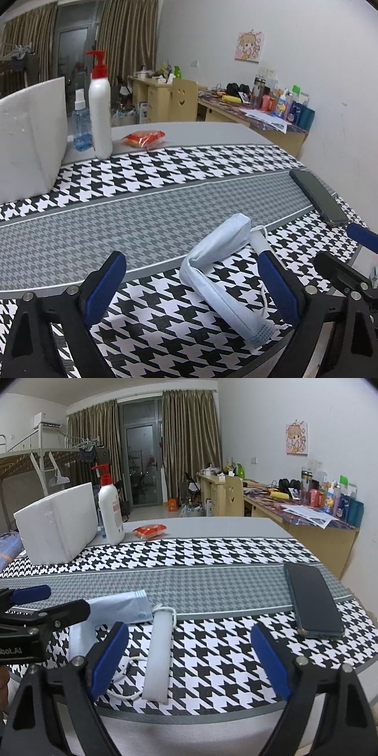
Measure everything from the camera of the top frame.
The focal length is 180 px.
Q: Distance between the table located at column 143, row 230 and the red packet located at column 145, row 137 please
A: 0.209 m.
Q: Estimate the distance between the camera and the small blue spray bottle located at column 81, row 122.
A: 0.294 m.
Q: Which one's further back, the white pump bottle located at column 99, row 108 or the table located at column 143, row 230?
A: The white pump bottle.
